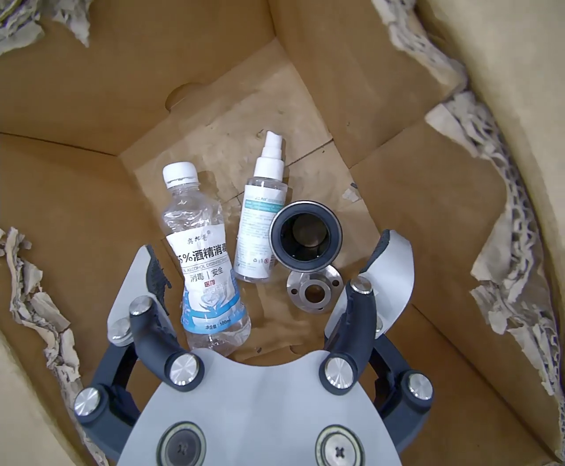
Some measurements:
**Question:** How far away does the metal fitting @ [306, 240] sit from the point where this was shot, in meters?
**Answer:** 0.217 meters

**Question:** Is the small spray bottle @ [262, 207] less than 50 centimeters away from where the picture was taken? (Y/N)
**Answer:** Y

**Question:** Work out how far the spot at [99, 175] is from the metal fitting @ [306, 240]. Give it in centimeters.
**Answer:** 22.5 centimeters

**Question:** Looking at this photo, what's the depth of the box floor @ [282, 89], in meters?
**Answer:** 0.212 meters

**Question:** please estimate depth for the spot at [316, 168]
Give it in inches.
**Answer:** 8.5 inches

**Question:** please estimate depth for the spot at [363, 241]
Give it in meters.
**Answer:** 0.216 meters

